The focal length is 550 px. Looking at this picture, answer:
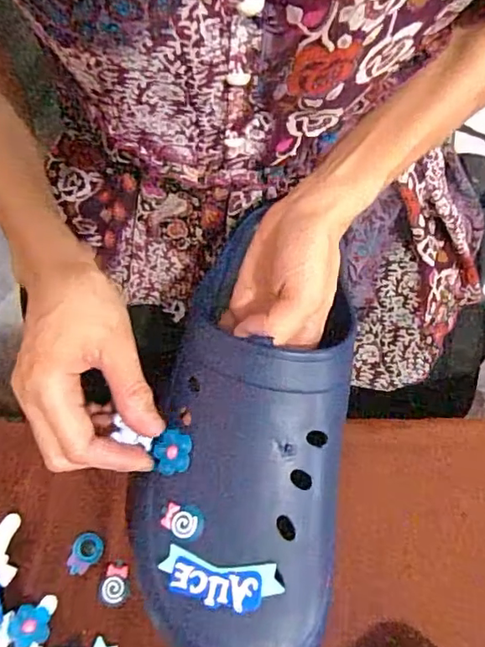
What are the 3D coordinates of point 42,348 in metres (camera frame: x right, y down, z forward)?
(-0.109, 0.013, 0.303)

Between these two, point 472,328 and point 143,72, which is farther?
point 472,328

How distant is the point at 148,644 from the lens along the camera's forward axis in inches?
14.18

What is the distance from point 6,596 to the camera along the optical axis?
1.197ft

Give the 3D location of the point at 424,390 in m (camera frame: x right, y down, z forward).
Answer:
(0.205, 0.075, 0.615)

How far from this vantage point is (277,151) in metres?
0.34

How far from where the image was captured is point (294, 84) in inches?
10.92

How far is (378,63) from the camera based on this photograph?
268mm

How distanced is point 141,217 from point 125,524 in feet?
0.77

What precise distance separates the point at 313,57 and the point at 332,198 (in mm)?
84

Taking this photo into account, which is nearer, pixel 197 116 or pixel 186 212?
pixel 197 116

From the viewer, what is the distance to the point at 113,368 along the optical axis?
12.25 inches

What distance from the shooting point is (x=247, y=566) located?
286 millimetres

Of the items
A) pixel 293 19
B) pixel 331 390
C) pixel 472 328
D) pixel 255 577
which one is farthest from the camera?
pixel 472 328

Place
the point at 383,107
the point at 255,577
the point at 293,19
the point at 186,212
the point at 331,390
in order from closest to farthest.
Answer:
1. the point at 293,19
2. the point at 255,577
3. the point at 331,390
4. the point at 383,107
5. the point at 186,212

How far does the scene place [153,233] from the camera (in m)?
0.46

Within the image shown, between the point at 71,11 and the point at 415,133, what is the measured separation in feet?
0.69

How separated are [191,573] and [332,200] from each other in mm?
217

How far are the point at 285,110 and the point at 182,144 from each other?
82 mm

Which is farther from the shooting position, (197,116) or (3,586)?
(3,586)

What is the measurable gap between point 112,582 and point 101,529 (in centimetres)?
3.3

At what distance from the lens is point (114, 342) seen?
1.036 ft

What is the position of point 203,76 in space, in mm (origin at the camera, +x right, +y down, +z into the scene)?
(-21, -132, 286)
